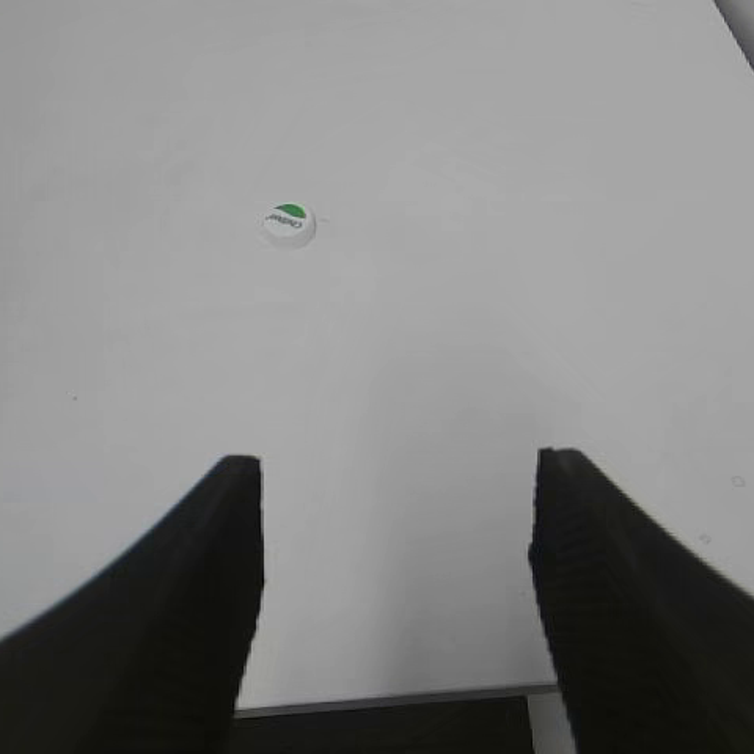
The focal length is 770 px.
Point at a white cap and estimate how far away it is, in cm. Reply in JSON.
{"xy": [288, 223], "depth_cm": 47.5}
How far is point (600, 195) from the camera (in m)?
0.500
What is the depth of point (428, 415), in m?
0.400
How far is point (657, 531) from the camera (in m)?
0.093
